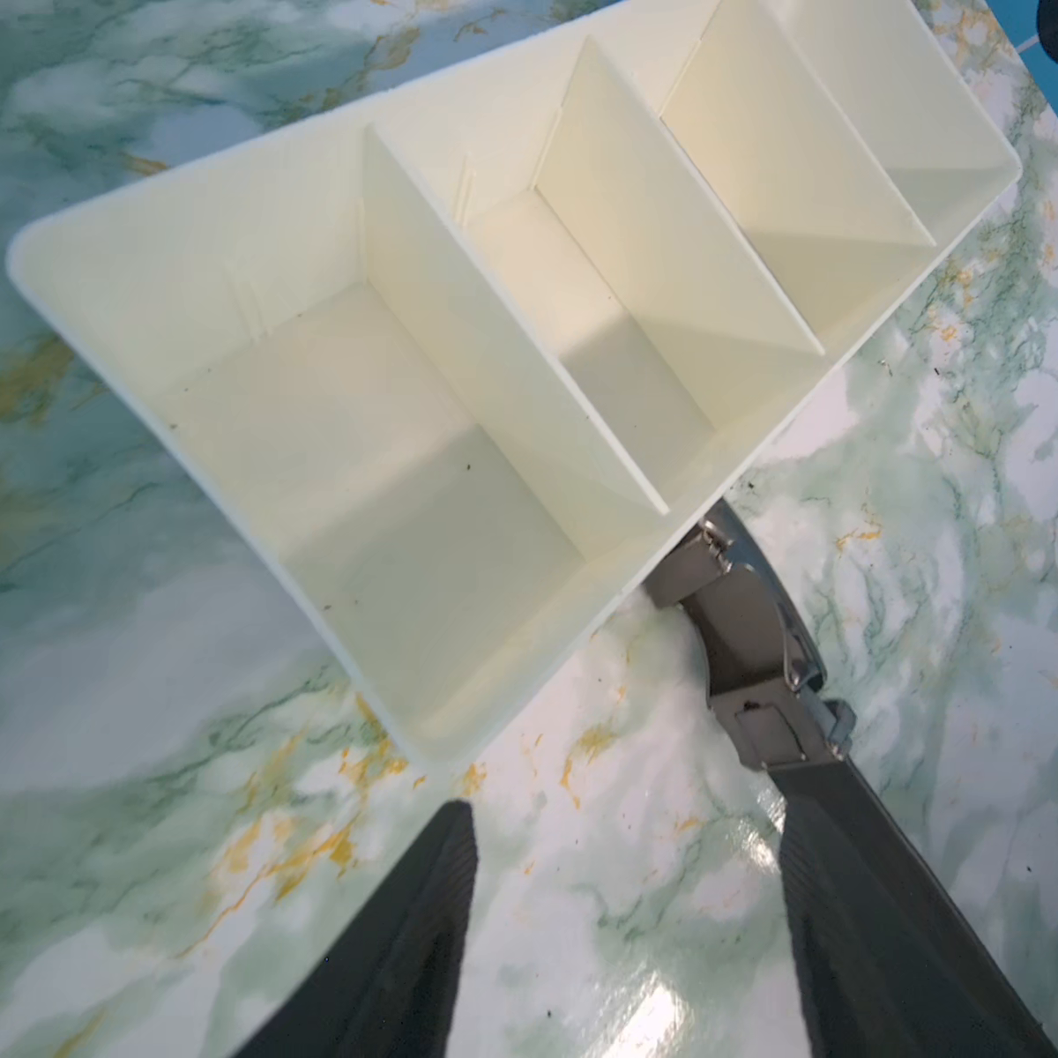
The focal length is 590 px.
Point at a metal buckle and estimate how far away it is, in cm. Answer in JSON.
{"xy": [786, 725], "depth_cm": 18.7}
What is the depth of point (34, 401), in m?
0.154
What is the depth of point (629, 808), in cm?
19.1
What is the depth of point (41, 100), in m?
0.171
